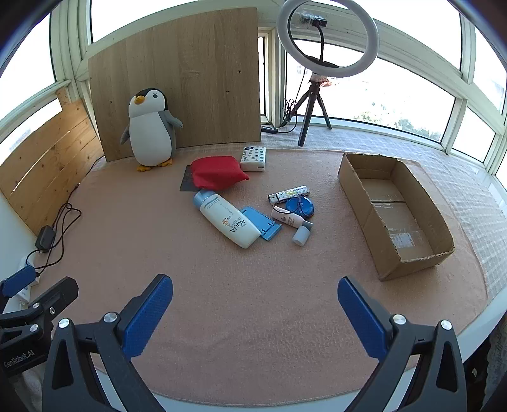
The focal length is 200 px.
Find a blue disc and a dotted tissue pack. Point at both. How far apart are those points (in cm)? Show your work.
Blue disc: at (299, 206), depth ≈ 33.8 cm
Dotted tissue pack: at (253, 158), depth ≈ 41.1 cm
Difference in the image plane ≈ 13.6 cm
Depth difference = 41.1 - 33.8 = 7.3 cm
Straight-line distance = √(difference in the image plane² + depth difference²) = √(13.6² + 7.3²) = 15.4 cm
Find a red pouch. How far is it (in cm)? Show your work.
Position in the image: (217, 173)
Opposite edges: (192, 177), (241, 169)
Apparent size = √((241 - 192)² + (177 - 169)²) = 50 px
True size ≈ 9.4 cm
Depth = focal length · true size / apparent size = 200 · 9.4 / 50 = 37.6 cm
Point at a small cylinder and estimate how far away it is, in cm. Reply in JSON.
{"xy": [302, 235], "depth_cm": 30.2}
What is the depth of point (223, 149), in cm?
50.0
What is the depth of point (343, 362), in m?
0.184
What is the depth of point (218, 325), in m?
0.228
